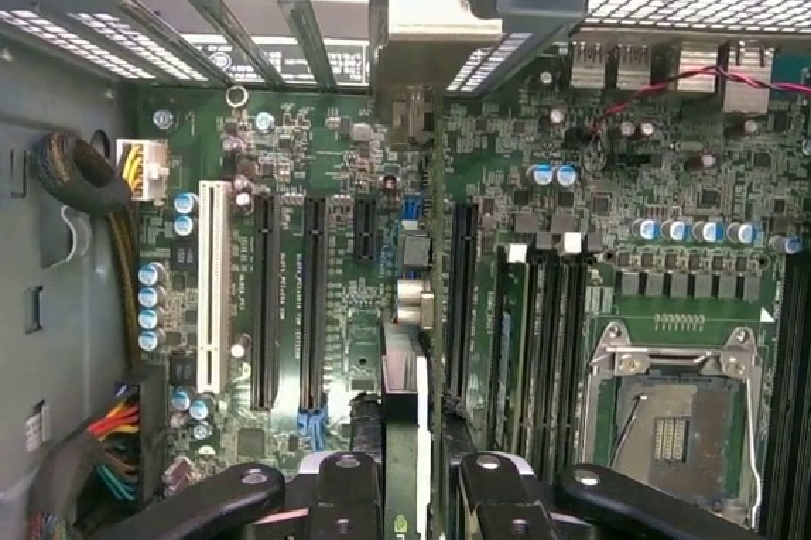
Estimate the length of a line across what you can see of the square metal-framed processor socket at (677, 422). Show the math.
True span ~ 7.5 cm
Edges: (583, 419), (758, 425)
Span in pixels = sqrt((758 - 583)**2 + (425 - 419)**2) = 175 px
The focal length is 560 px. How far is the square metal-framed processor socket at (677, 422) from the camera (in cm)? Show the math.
Depth = focal length * true span / span in pixels = 560 * 7.5 / 175 = 24.0 cm
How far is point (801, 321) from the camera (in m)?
0.236
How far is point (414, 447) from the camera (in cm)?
12.4
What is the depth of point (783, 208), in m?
0.233
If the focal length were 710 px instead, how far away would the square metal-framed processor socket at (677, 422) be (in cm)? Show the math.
Depth = focal length * true span / span in pixels = 710 * 7.5 / 175 = 30.4 cm
